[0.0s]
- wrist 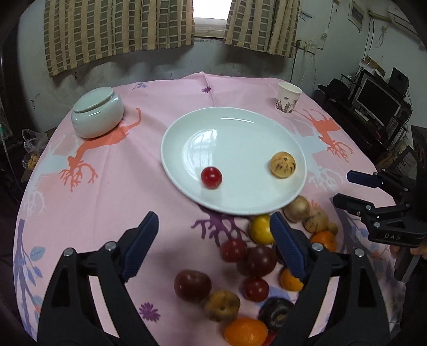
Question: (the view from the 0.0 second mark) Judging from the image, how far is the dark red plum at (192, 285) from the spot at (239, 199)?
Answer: 0.139 m

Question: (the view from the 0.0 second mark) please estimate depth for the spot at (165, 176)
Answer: 0.241 m

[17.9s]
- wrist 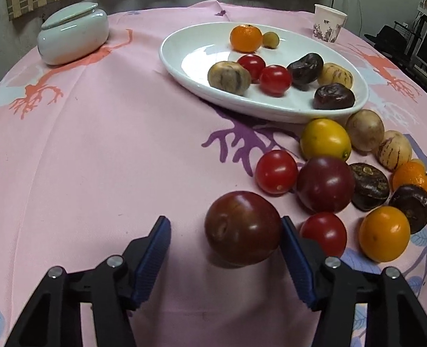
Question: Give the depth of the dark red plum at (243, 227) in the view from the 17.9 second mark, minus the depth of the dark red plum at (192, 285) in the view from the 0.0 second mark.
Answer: -0.038 m

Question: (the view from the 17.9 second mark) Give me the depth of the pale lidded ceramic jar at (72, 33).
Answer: 0.229 m

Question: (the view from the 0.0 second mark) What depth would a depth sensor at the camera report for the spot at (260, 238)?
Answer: 0.180 m

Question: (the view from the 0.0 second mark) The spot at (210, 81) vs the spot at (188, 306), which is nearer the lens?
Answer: the spot at (188, 306)

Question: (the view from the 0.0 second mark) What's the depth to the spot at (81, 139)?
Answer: 0.293 m

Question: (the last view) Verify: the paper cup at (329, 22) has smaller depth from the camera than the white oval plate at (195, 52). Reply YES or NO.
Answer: NO

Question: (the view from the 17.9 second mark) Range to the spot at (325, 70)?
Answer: 0.201 m

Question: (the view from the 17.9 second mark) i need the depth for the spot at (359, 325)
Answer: 0.088 m

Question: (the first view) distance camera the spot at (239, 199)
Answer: 0.236 m

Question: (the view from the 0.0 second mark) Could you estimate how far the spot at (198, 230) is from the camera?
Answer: 0.206 m

